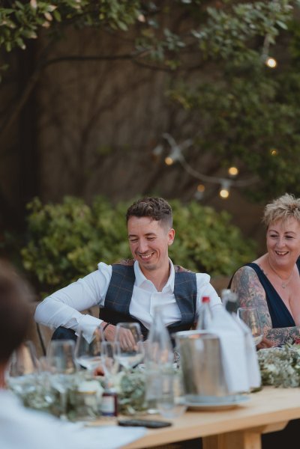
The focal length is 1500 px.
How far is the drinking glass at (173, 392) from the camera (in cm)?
438.6
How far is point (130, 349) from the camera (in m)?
4.72
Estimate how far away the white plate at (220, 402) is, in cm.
452.3
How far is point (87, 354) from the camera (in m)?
4.72
